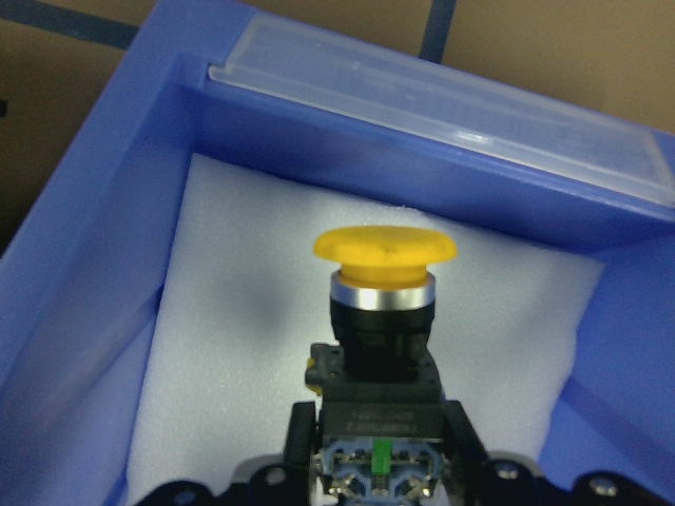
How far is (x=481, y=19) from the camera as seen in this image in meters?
0.21

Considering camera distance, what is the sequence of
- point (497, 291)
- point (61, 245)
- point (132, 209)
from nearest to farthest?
point (61, 245), point (132, 209), point (497, 291)

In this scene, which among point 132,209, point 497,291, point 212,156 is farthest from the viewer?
point 497,291

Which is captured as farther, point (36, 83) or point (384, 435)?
point (36, 83)

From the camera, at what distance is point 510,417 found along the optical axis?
21.1 centimetres

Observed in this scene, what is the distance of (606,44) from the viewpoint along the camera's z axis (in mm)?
217

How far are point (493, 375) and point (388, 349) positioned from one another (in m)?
0.09

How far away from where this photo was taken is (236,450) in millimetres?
201

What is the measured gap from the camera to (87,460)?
14.3 cm

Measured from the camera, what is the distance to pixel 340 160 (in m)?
0.16

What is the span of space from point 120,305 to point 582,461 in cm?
18.0

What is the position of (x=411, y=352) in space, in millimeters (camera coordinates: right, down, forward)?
(19, 29, 138)

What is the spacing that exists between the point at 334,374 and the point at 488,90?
0.11 metres

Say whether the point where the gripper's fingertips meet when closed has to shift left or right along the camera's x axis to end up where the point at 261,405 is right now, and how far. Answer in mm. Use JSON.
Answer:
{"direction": "left", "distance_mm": 45}

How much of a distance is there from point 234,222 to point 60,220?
0.279ft

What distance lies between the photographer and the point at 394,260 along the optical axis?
0.437ft

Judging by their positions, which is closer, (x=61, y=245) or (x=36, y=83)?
(x=61, y=245)

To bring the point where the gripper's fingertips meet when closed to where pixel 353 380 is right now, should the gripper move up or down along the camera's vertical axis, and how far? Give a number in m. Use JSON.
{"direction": "up", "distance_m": 0.024}

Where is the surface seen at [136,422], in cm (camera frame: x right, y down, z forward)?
(-8.2, 6.9, 19.4)

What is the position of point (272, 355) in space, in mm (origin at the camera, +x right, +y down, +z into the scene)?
(-28, 42, 195)

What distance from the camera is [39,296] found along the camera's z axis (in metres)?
0.09

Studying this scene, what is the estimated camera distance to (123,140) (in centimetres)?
11.5

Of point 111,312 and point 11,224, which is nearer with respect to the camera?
point 111,312

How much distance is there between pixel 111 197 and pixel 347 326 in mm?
69

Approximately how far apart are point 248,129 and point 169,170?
0.091 feet

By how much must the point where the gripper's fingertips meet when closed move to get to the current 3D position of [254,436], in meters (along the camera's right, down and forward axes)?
(-0.048, 0.017, 0.041)

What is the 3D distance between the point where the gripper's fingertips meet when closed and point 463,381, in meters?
0.06
